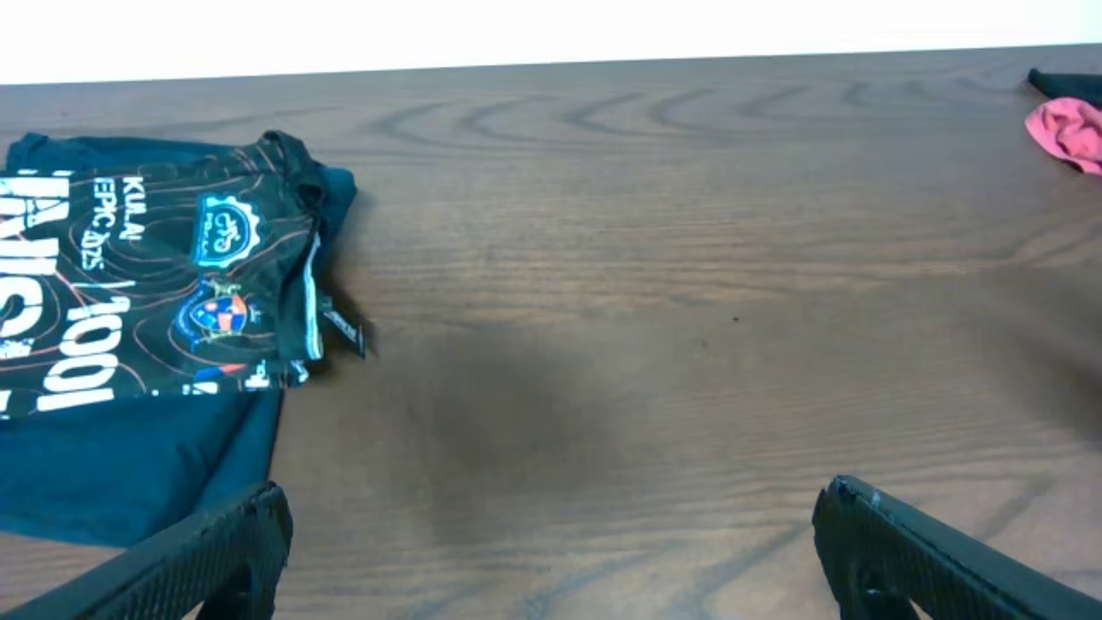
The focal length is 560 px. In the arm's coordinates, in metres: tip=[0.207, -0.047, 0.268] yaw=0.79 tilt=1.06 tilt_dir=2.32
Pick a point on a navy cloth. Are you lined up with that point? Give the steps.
Navy cloth: at (119, 465)
Where the gripper would land if lowered straight down: below the image
Gap right in the image ≈ -0.213 m
Gap up in the image ≈ 0.072 m
Image right, in the arm's axes = (cos(yaw), sin(yaw)) = (cos(0.79), sin(0.79)) = (0.704, 0.710)
Image up, in the arm's axes = (-sin(yaw), cos(yaw)) = (-0.710, 0.704)
Move = gap right * image right + gap up * image up = -0.213 * (0.704, 0.710) + 0.072 * (-0.710, 0.704) = (-0.201, -0.101) m
Goal = tip + move = (0.207, -0.047) + (-0.201, -0.101) = (0.006, -0.148) m
Length of the move = sqrt((-0.201)^2 + (-0.101)^2) = 0.225 m
Lined up (within 0.02 m)? 0.225 >= 0.02, so no
